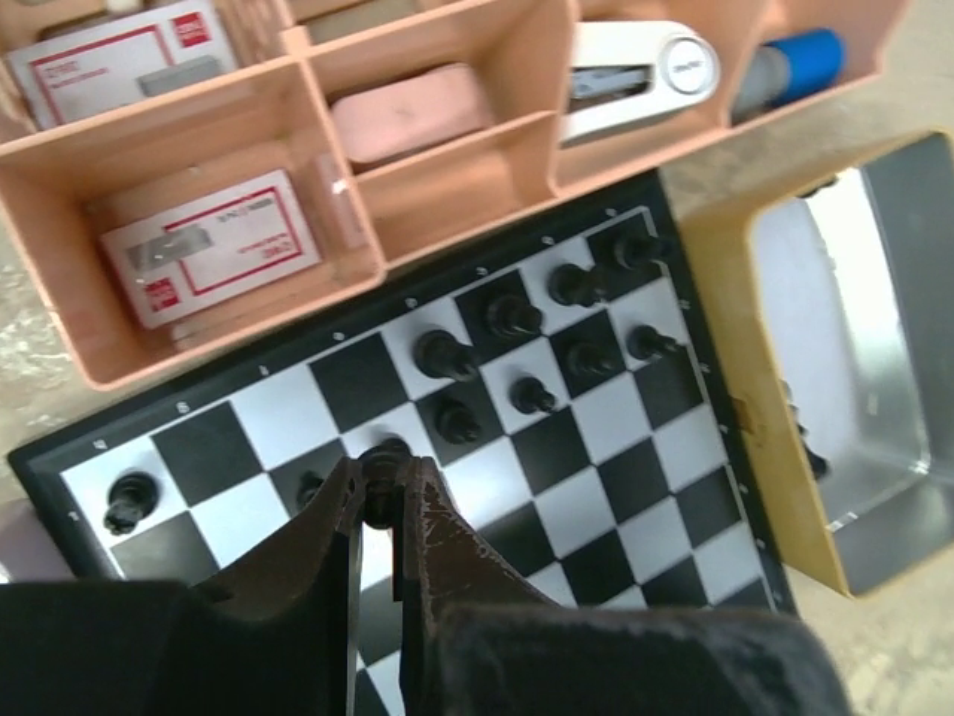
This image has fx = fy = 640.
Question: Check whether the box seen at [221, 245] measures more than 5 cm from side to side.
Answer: No

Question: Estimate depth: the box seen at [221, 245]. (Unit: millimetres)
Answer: Looks like 231 mm.

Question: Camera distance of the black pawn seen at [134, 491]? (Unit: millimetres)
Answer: It's about 228 mm away.

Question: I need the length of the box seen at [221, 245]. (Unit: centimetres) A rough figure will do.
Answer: My estimate is 7 cm.

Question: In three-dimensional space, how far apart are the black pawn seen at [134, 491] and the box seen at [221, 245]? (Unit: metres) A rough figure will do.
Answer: They're about 0.09 m apart.

